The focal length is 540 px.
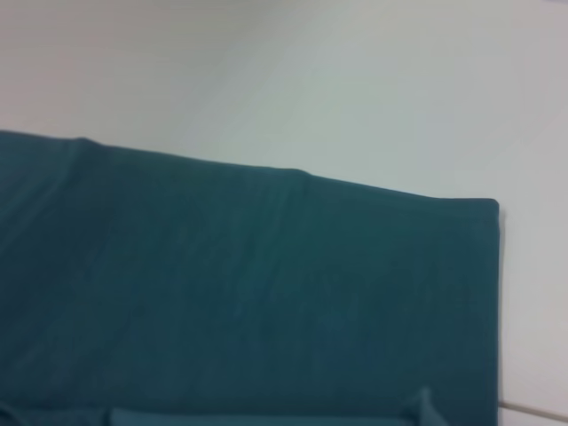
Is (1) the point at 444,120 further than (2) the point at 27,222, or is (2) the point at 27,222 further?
(1) the point at 444,120

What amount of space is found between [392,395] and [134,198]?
0.251 m

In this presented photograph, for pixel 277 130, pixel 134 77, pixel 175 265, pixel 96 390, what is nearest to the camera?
pixel 96 390

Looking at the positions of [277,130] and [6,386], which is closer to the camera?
[6,386]

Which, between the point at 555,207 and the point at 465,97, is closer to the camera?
the point at 555,207

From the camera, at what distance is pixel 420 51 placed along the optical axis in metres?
0.624

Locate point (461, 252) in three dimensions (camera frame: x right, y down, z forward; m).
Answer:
(0.127, 0.027, 0.398)

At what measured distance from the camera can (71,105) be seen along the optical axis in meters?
0.533

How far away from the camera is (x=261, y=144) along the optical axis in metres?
0.491

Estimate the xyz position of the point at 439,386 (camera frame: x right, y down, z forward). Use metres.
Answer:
(0.089, 0.101, 0.320)

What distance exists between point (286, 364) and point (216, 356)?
0.044 metres

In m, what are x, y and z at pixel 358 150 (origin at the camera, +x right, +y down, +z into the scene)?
(0.063, -0.059, 0.486)

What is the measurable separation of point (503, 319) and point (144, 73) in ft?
1.418

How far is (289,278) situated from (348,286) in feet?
0.135

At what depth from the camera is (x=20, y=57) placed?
60.2 cm

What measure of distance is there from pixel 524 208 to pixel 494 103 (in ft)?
0.511

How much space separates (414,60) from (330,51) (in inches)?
3.77

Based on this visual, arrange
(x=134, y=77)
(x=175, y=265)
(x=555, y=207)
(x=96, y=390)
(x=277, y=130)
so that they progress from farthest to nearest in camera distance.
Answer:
(x=134, y=77) > (x=277, y=130) > (x=555, y=207) > (x=175, y=265) > (x=96, y=390)

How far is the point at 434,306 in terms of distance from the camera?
1.188 ft

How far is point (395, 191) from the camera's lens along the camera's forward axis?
44.7cm

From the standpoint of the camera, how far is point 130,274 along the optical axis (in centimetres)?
37.9

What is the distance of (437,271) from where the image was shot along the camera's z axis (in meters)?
0.384

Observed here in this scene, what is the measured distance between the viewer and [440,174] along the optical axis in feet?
1.522
